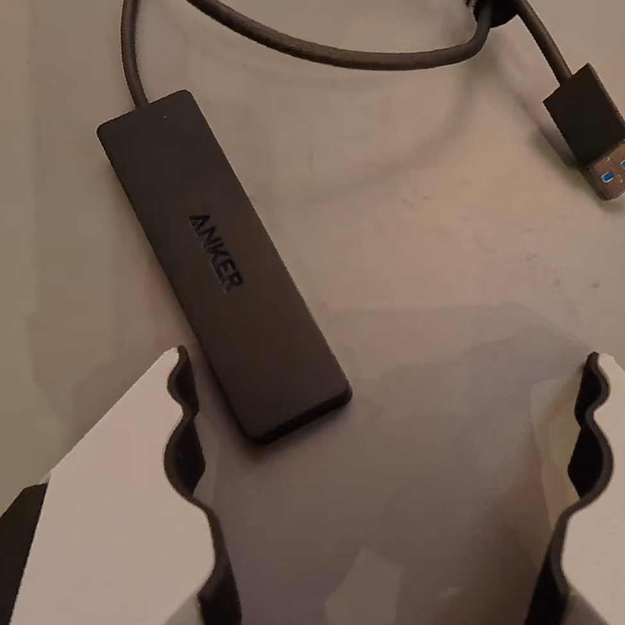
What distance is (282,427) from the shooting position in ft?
0.45

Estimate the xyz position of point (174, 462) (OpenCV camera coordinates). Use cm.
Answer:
(-2.4, 2.8, 9.3)

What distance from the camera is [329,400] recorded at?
13.6cm

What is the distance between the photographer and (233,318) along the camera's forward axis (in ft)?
0.48

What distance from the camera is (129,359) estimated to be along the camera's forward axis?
158 mm

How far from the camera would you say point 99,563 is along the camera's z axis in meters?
0.07

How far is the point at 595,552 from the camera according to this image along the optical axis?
0.07 m

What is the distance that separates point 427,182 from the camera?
16.7 centimetres

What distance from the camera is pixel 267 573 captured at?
12.9cm

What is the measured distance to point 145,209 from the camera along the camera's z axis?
0.537 ft
